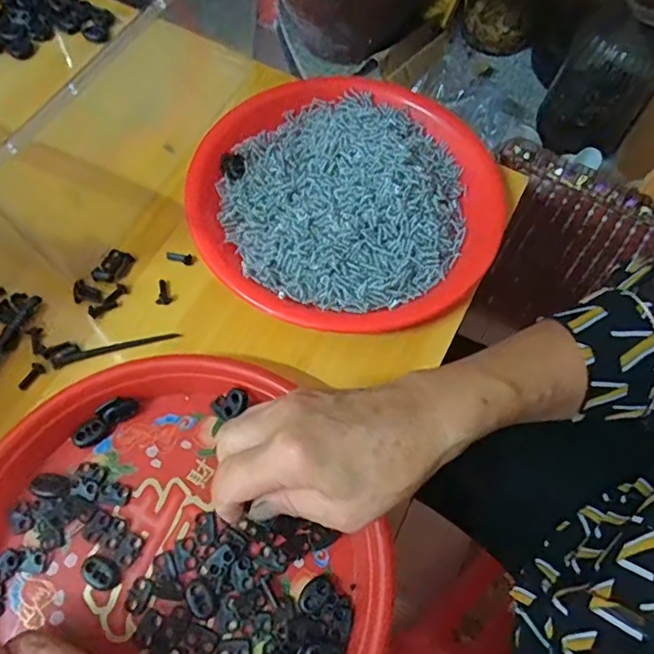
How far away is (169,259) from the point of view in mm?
400

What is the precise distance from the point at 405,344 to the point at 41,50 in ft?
1.380

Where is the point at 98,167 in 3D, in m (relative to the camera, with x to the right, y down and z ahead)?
(-0.182, -0.127, 0.440)

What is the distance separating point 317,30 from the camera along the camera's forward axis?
1.055 m

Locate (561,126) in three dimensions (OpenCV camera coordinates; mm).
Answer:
(431, -369, 1018)

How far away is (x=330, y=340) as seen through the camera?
375 millimetres

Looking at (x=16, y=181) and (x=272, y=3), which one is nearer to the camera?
(x=16, y=181)

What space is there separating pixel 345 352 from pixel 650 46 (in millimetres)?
854

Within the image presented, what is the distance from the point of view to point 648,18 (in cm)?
81.5

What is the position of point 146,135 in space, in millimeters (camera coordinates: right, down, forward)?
(-149, -157, 455)

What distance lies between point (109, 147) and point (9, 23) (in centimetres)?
17.1

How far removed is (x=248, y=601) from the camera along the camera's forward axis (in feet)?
1.002

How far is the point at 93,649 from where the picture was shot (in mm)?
295

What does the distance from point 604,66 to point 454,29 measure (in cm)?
32.0

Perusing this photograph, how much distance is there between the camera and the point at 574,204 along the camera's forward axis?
0.778 metres

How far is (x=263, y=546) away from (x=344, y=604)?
55 millimetres

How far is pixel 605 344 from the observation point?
0.302 metres

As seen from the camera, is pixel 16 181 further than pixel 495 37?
No

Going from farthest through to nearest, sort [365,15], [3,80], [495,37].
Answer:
1. [495,37]
2. [365,15]
3. [3,80]

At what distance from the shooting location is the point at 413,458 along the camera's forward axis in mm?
252

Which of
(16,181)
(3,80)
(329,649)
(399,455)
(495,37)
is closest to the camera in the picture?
(399,455)

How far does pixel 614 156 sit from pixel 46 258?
1.023 m
